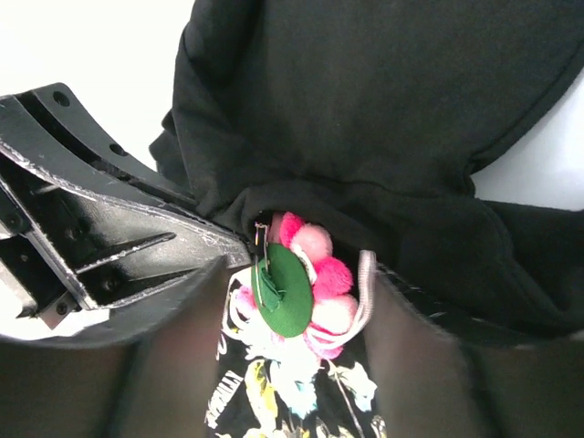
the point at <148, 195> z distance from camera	16.3 cm
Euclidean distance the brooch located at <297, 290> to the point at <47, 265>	11.6 cm
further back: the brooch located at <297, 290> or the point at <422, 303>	the brooch located at <297, 290>
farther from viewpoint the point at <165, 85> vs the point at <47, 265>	the point at <165, 85>
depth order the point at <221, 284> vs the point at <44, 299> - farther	the point at <44, 299>
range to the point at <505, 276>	10.2 cm
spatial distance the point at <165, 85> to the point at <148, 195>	16.6 cm
